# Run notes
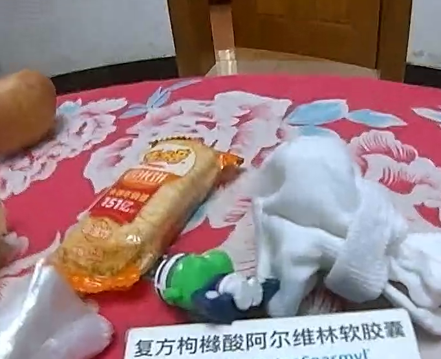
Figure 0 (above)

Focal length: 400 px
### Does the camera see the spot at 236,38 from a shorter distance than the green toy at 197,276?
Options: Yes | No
No

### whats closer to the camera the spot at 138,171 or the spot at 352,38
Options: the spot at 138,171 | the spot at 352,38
the spot at 138,171

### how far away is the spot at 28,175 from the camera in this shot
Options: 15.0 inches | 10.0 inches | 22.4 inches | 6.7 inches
10.0 inches

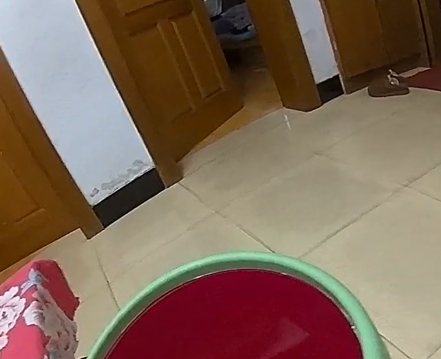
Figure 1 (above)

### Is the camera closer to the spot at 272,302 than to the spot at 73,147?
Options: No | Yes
Yes

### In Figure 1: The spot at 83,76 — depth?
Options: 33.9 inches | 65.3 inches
65.3 inches

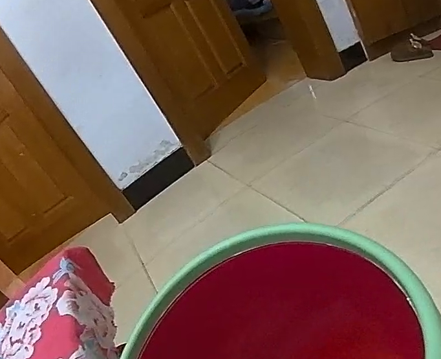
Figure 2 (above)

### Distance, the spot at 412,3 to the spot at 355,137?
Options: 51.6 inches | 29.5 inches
51.6 inches

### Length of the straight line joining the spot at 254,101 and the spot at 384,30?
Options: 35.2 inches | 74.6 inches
35.2 inches

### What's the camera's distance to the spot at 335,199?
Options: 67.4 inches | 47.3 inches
47.3 inches

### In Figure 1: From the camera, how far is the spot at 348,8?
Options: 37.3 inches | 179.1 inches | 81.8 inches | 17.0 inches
81.8 inches

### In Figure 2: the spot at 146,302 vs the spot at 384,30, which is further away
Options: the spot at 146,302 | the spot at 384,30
the spot at 384,30

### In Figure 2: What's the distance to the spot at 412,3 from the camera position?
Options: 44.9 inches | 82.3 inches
82.3 inches

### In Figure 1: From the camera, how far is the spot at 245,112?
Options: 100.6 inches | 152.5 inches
100.6 inches

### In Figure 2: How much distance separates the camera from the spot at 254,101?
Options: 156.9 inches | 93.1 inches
93.1 inches

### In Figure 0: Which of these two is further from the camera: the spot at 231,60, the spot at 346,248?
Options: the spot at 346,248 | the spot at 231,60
the spot at 231,60

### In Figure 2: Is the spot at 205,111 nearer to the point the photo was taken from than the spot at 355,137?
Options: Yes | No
No

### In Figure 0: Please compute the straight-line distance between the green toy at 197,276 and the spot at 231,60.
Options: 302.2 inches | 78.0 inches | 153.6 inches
78.0 inches

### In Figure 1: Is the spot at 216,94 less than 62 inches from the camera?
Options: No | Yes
No

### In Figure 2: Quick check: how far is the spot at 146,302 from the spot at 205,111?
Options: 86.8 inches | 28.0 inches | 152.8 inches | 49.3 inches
49.3 inches

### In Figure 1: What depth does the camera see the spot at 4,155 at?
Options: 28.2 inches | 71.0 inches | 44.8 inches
71.0 inches

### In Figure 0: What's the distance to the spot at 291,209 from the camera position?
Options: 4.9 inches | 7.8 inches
4.9 inches

